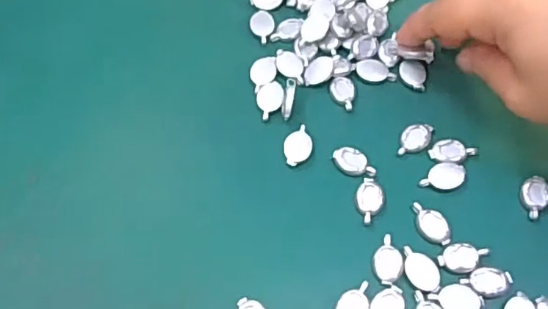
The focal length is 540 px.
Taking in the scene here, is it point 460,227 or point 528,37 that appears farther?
point 460,227

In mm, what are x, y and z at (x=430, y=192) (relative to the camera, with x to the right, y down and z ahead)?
(78, 19, 266)

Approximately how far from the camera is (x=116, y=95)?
0.295 m

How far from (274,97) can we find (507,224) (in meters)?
0.134

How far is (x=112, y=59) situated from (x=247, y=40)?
78 millimetres

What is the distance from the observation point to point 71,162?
0.904 ft

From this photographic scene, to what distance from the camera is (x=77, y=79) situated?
30.0cm

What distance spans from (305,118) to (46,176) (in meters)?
0.136

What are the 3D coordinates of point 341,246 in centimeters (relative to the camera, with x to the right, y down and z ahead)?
(3.2, 4.3, 25.5)

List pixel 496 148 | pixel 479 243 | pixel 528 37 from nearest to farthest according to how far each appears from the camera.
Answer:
pixel 528 37, pixel 479 243, pixel 496 148

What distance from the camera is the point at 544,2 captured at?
221 mm

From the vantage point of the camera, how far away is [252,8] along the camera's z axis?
32.2 centimetres

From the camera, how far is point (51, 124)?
286 mm

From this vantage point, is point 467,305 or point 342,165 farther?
point 342,165

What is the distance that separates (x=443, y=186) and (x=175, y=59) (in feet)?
0.530

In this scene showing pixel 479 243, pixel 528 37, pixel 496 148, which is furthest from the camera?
pixel 496 148

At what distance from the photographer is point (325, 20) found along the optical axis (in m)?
0.306

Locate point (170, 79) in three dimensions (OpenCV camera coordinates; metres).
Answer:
(-0.058, -0.042, 0.299)

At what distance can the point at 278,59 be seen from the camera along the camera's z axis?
0.302 meters

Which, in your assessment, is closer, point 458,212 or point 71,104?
point 458,212

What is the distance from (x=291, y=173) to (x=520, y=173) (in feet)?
0.383

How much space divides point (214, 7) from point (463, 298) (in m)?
0.213

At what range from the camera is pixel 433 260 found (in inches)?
9.84
